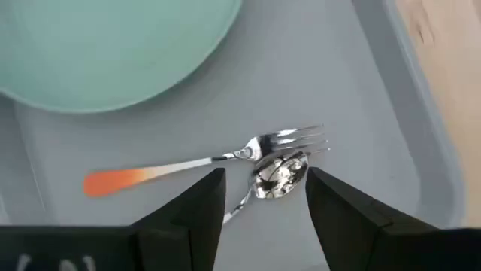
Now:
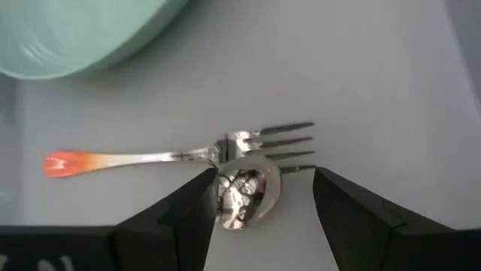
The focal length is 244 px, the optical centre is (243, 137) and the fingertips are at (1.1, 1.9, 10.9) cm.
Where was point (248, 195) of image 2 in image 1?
[294, 170]
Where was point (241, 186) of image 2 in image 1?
[291, 164]
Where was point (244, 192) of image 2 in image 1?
[292, 168]
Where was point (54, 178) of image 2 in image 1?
[98, 194]
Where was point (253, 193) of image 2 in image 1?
[300, 168]
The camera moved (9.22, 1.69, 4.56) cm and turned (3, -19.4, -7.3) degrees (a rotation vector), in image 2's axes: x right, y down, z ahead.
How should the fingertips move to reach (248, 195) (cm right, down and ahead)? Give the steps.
Same point in image 1: (294, 170)
Lens distortion: small
Corrected for the turn = (294, 170) rotated by (-3, 19.4, 7.3) degrees = (385, 202)
Shift in x = 385 − 248 = 137 px
Pixels from centre = 385 − 243 = 142 px
Depth = (focal length × move right − pixels from centre × move ahead) / shift = (244 × 9.22 − 142 × 4.56) / 137 = (2249.68 − 647.52) / 137 = 1602.16 / 137 = 11.7 cm
Right of the camera = (x − centre x) × depth / focal length = (248 − 243) × 11.7 / 244 = 0.2 cm
Down from the camera = (y − centre y) × depth / focal length = (195 − 137) × 11.7 / 244 = 2.8 cm
Offset = (right, down, depth) − fingertips = (0.2, 2.8, 11.7) − (1.1, 1.9, 10.9) = (-0.9, 0.9, 0.8) cm
Is that point where the fingertips would close? maybe
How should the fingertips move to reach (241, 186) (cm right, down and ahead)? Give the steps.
Same point in image 1: (291, 164)
Lens distortion: small
Corrected for the turn = (291, 164) rotated by (-3, 19.4, 7.3) degrees = (382, 194)
Shift in x = 382 − 241 = 141 px
Pixels from centre = 382 − 243 = 139 px
Depth = (focal length × move right − pixels from centre × move ahead) / shift = (244 × 9.22 − 139 × 4.56) / 141 = (2249.68 − 633.84) / 141 = 1615.84 / 141 = 11.5 cm
Right of the camera = (x − centre x) × depth / focal length = (241 − 243) × 11.5 / 244 = -0.1 cm
Down from the camera = (y − centre y) × depth / focal length = (186 − 137) × 11.5 / 244 = 2.3 cm
Offset = (right, down, depth) − fingertips = (-0.1, 2.3, 11.5) − (1.1, 1.9, 10.9) = (-1.2, 0.4, 0.6) cm
Is that point where the fingertips would close? yes
